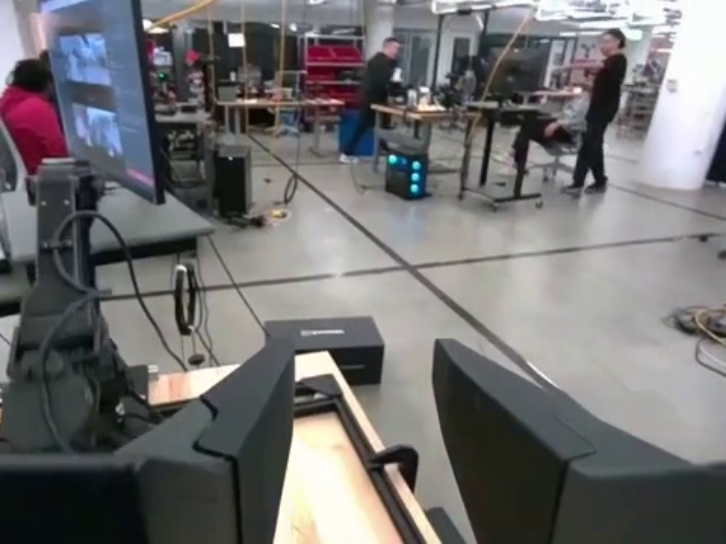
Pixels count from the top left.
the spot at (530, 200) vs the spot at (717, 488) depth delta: 5.5 metres
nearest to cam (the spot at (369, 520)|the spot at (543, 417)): The spot at (543, 417)
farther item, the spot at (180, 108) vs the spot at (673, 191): The spot at (673, 191)
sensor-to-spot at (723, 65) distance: 5.4 metres
